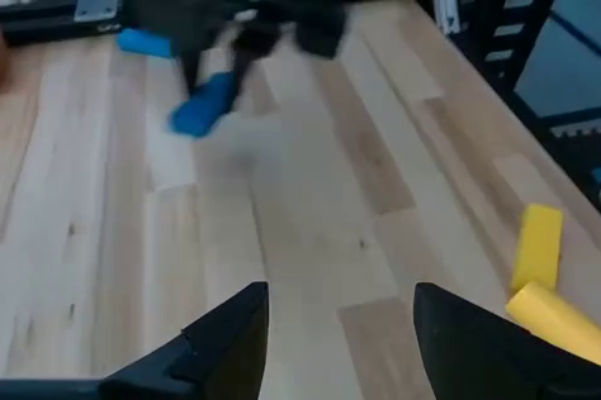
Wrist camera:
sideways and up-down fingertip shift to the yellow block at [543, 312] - 135 mm to the right and 77 mm down
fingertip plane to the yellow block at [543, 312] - 123 mm
